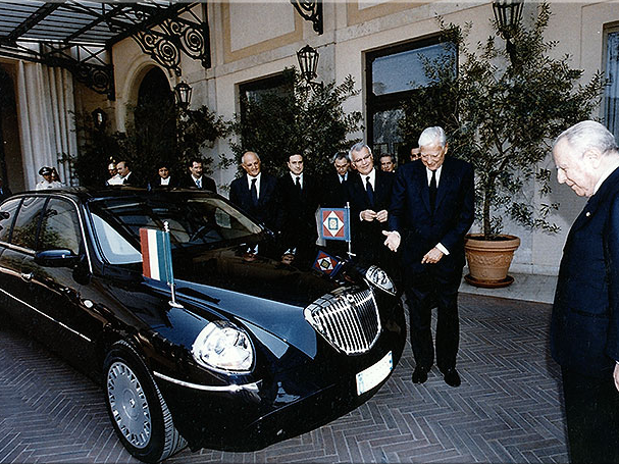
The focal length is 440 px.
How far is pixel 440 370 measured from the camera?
366 cm

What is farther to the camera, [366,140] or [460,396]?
[366,140]

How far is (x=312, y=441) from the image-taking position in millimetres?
2788

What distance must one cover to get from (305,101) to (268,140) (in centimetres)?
101

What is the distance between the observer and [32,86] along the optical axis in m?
14.9

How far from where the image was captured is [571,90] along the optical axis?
5969 millimetres

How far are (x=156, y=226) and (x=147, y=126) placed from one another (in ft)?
28.9

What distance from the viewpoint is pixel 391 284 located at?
3347 mm

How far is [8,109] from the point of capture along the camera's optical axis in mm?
16563

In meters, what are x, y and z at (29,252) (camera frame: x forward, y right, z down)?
(3.69, -2.32, 0.17)

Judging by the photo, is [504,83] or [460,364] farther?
[504,83]

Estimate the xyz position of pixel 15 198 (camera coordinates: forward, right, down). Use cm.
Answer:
(439, -288, -33)

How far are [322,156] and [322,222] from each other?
401 cm

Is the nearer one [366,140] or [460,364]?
[460,364]

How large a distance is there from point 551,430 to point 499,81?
182 inches

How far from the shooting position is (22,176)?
1632 centimetres

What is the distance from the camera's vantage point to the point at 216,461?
265cm

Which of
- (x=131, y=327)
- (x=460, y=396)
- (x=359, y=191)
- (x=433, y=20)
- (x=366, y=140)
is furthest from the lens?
(x=366, y=140)

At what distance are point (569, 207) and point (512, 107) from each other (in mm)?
1839

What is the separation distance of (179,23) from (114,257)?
34.2ft

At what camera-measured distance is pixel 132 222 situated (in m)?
3.25

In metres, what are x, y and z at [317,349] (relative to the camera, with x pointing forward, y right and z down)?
(2.43, 0.05, 0.65)

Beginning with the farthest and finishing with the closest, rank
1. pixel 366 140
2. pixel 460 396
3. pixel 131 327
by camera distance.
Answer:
1. pixel 366 140
2. pixel 460 396
3. pixel 131 327
